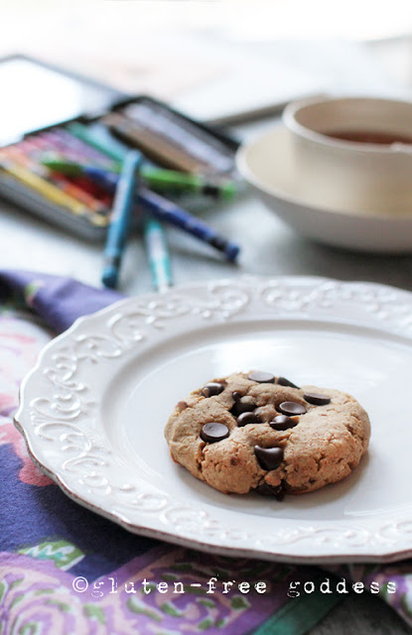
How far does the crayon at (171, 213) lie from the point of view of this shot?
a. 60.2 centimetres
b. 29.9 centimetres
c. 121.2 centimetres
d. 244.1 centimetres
a
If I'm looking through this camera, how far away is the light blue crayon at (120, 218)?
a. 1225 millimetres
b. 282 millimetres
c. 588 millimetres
c
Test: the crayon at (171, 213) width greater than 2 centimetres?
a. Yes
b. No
b
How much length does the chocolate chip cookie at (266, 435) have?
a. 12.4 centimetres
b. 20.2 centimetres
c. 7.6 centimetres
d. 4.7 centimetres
c
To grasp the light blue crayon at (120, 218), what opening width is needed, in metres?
0.010 metres.
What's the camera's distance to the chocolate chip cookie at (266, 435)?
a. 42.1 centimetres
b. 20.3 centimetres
a
